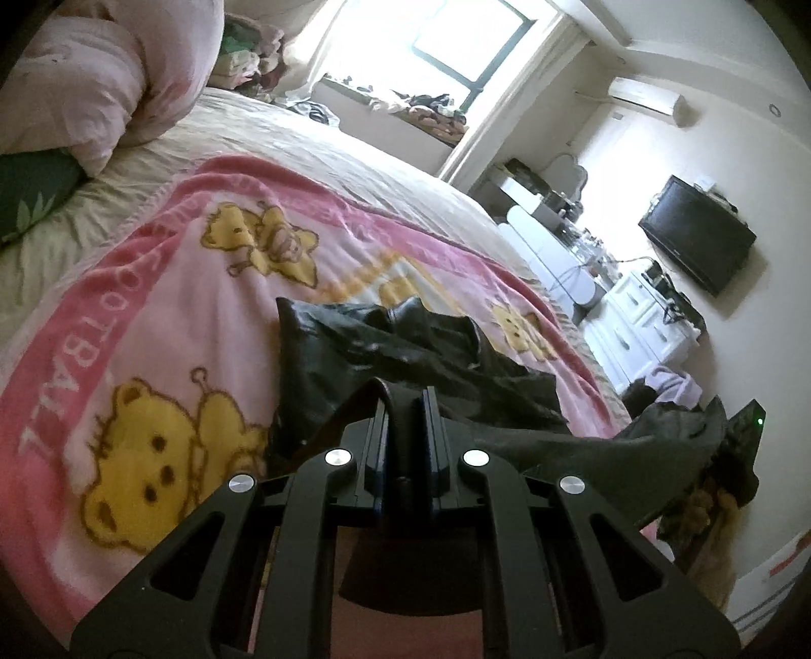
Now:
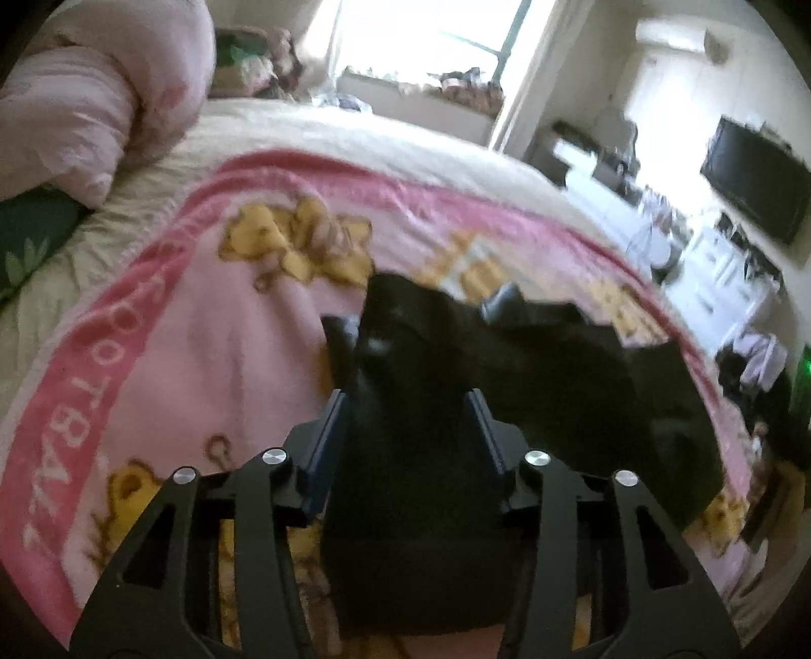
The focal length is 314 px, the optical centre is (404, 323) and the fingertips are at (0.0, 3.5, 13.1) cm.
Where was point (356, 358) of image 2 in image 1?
[299, 330]
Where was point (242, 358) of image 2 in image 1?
[218, 319]
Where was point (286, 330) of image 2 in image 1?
[250, 305]
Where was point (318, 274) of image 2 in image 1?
[274, 270]
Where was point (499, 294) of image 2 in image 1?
[404, 303]
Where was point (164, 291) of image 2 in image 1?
[160, 262]
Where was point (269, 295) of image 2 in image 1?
[239, 279]
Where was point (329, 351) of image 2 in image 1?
[280, 323]
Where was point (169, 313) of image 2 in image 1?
[163, 279]
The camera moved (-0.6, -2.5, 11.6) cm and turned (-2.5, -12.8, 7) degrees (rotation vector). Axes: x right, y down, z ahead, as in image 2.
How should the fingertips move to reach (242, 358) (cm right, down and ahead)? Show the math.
In image 1: (218, 319)
Lens distortion: too large to triangulate
Depth ≈ 21.9 cm
Right of the camera ≈ -12.6 cm
Down from the camera ≈ 2.7 cm
From the fingertips = (right, down, depth) - fingertips = (-12.6, 2.7, 21.9) - (0.0, 3.5, 13.1) = (-12.6, -0.8, 8.8) cm
If I closed now, would that point be between the fingertips? no
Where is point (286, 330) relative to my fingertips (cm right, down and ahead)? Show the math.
In image 1: (250, 305)
Lens distortion: too large to triangulate
Depth ≈ 25.2 cm
Right of the camera ≈ -10.0 cm
Down from the camera ≈ 0.5 cm
From the fingertips = (right, down, depth) - fingertips = (-10.0, 0.5, 25.2) - (0.0, 3.5, 13.1) = (-10.0, -3.0, 12.1) cm
If I closed now, would that point be between the fingertips? no
